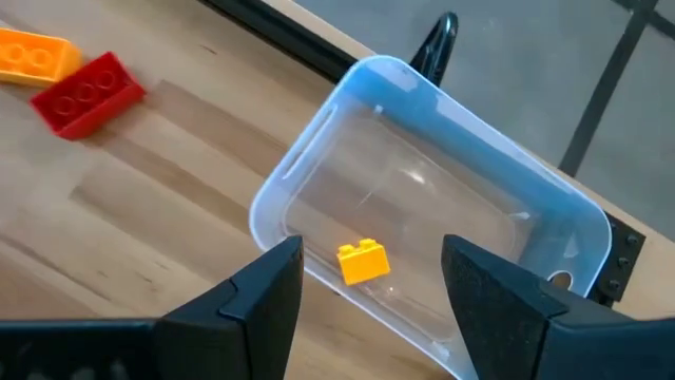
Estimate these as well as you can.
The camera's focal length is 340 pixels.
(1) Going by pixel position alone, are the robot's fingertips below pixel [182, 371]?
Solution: Nope
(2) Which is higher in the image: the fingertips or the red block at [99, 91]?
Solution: The red block at [99, 91]
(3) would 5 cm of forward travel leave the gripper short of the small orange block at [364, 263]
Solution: Yep
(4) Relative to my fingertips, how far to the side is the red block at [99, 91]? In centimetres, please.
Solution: Left: 18.7 cm
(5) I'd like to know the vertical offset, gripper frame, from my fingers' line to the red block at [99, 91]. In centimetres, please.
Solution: Up: 3.8 cm
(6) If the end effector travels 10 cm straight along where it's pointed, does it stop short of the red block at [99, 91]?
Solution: Yep
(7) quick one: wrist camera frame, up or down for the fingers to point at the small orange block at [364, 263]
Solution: Down
